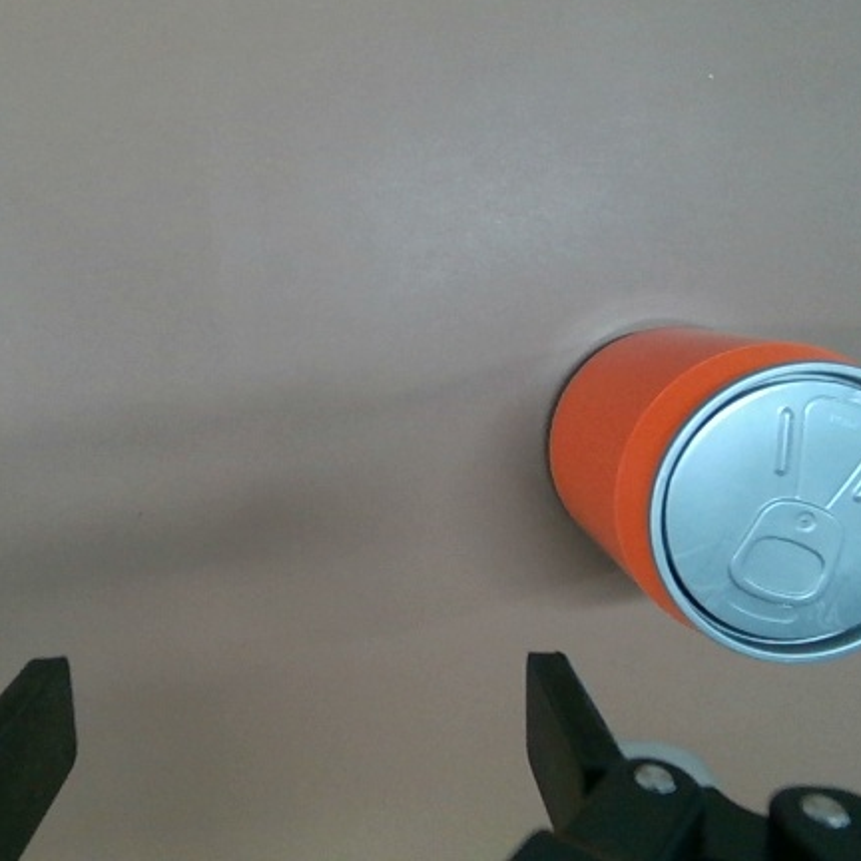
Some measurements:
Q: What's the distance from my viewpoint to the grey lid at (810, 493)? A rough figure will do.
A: It's about 406 millimeters away.
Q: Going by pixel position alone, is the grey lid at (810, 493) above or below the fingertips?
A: In the picture, the grey lid at (810, 493) is above the fingertips.
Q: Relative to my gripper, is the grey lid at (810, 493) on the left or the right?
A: My answer: right.
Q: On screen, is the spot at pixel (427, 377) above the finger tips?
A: Yes.
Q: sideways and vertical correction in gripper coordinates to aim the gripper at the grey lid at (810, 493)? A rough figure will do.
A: Shift 256 millimeters right and 25 millimeters down.
